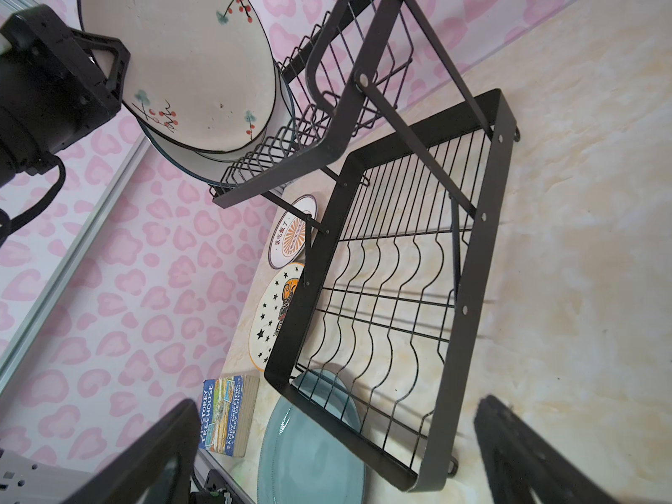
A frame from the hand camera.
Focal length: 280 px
Is pixel column 43, row 56 at less than 10 cm from the camera? (yes/no)
No.
Estimate the distance from the camera to pixel column 159, row 253. Use centimeters.
Maybe 75.5 cm.
Order pixel column 476, row 463 and pixel column 66, row 271 by distance to the camera: which is closest?
Pretty sure it's pixel column 476, row 463.
